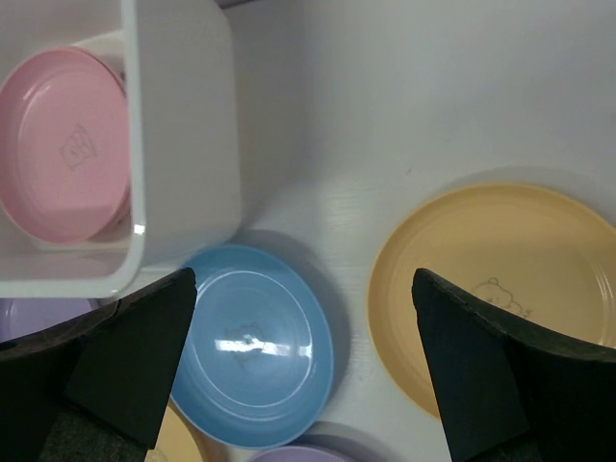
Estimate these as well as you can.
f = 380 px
- Looking at this photo, what's the depth of the spot at (x=127, y=431), in mm?
= 96
- Determine the distance from the spot at (x=127, y=431) to the spot at (x=3, y=164). In mm, please.
= 442
- Please report the distance between the lens and the spot at (x=484, y=177). In mm, please.
= 307
- please estimate depth for the spot at (x=244, y=321)
In mm, please.
= 381
- Range to the spot at (x=419, y=273), in mm?
= 140
- What's the distance from my viewpoint to the spot at (x=395, y=296), in mm?
= 328
